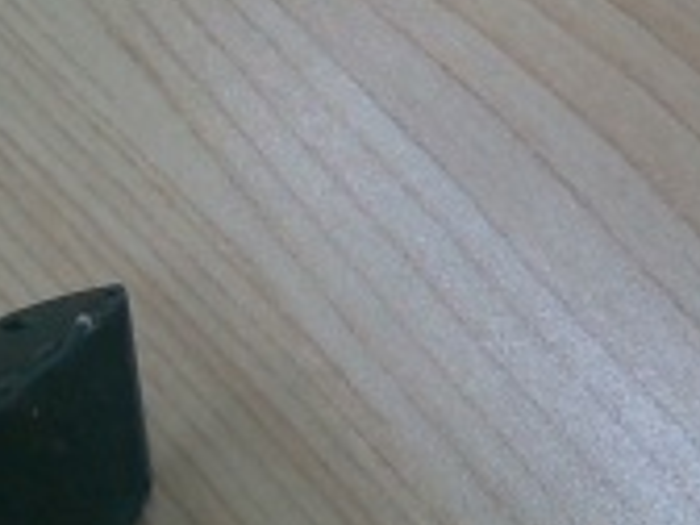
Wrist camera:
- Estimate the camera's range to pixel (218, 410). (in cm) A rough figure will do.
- Estimated at 11 cm.
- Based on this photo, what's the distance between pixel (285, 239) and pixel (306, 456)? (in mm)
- Best guess: 27 mm.
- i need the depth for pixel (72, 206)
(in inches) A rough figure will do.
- That's 5 in.
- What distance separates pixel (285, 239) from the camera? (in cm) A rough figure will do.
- That's 11 cm.
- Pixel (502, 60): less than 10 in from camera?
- yes
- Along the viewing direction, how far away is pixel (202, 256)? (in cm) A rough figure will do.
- Looks like 11 cm.
